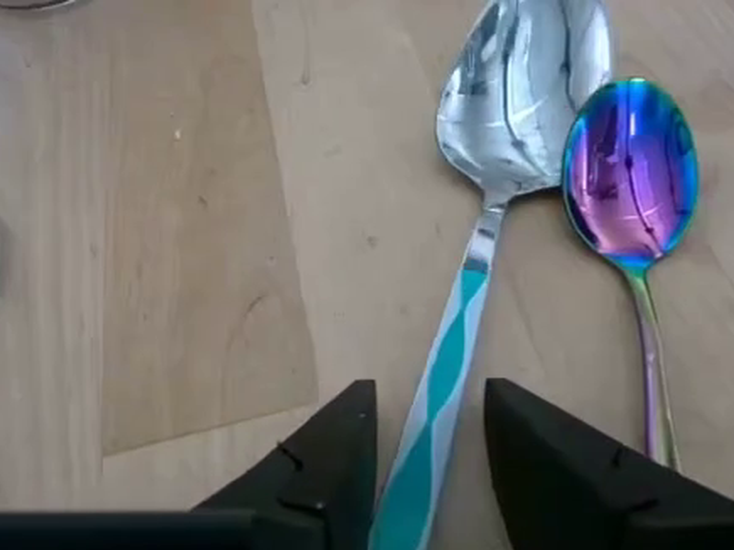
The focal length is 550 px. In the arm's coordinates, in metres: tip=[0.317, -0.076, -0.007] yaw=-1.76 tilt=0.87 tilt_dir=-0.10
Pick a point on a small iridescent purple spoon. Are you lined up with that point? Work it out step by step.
Small iridescent purple spoon: pixel (631, 177)
Going straight down, the gripper lands at: (429, 399)
Error right in the picture ≈ 0.051 m
Error up in the picture ≈ 0.056 m
Picture right, in the arm's axes = (cos(yaw), sin(yaw)) = (cos(-1.76), sin(-1.76)) = (-0.188, -0.982)
Picture up, in the arm's axes = (-sin(yaw), cos(yaw)) = (0.982, -0.188)
Move = error right · picture right + error up · picture up = 0.051 · (-0.188, -0.982) + 0.056 · (0.982, -0.188) = (0.045, -0.061) m
New position = tip + move = (0.317, -0.076) + (0.045, -0.061) = (0.362, -0.137) m
Distance to move = √(0.045² + (-0.061)²) = 0.076 m
Lined up (within 0.02 m)? 0.076 ≥ 0.02, so no
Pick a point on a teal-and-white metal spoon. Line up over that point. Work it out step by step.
Teal-and-white metal spoon: pixel (498, 201)
Going straight down, the gripper lands at: (429, 399)
Error right in the picture ≈ 0.018 m
Error up in the picture ≈ 0.049 m
Picture right, in the arm's axes = (cos(yaw), sin(yaw)) = (cos(-1.76), sin(-1.76)) = (-0.188, -0.982)
Picture up, in the arm's axes = (-sin(yaw), cos(yaw)) = (0.982, -0.188)
Move = error right · picture right + error up · picture up = 0.018 · (-0.188, -0.982) + 0.049 · (0.982, -0.188) = (0.045, -0.027) m
New position = tip + move = (0.317, -0.076) + (0.045, -0.027) = (0.362, -0.103) m
Distance to move = √(0.045² + (-0.027)²) = 0.052 m
Lined up before moving (within 0.02 m)? 0.052 ≥ 0.02, so no
